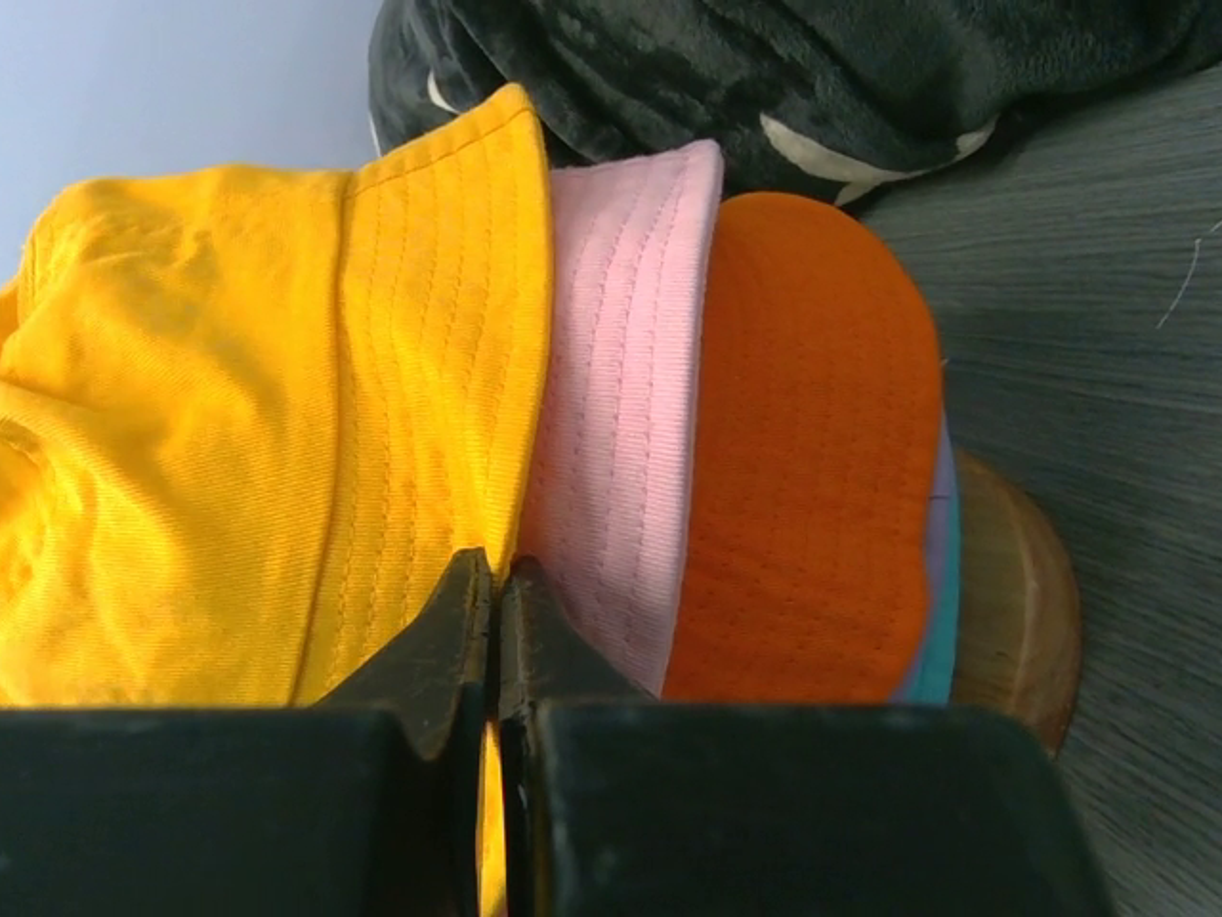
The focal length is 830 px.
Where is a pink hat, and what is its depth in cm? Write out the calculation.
Pixel: (636, 209)
Edges: (543, 404), (693, 418)
Span in pixels = sqrt((693 - 543)^2 + (418 - 404)^2) = 151 px
Actual span: about 2.6 cm
Depth = focal length * actual span / span in pixels = 830 * 2.6 / 151 = 14.3 cm
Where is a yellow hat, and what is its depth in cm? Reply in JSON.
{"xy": [226, 411], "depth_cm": 15.0}
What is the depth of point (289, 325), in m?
0.16
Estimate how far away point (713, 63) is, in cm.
32.1
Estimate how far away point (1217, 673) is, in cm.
18.9
